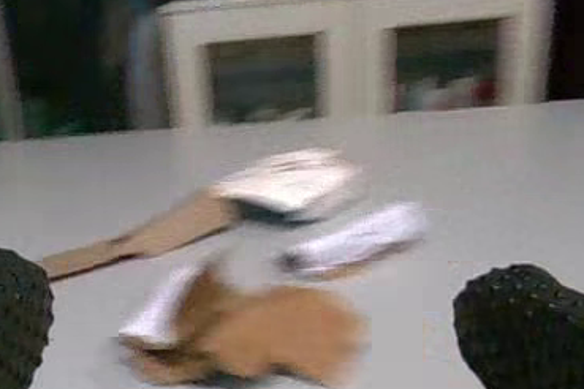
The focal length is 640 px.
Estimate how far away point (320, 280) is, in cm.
38.8
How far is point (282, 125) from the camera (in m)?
0.82
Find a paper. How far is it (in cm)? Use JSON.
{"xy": [394, 226], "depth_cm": 42.7}
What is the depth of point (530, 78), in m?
1.19
